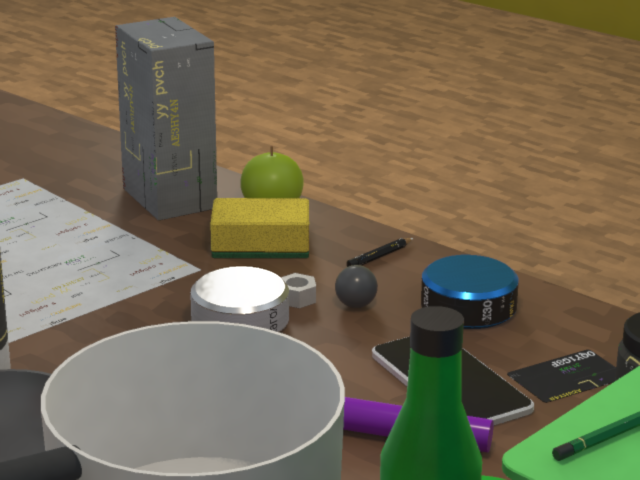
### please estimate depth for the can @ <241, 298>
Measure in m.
1.34m

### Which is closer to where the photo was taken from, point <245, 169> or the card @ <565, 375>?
the card @ <565, 375>

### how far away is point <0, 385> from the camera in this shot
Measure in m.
1.22m

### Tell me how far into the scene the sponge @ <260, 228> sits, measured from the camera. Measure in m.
1.48m

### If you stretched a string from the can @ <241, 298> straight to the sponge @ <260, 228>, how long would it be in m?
0.15m

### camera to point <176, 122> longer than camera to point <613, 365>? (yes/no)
yes

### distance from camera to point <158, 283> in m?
1.45m

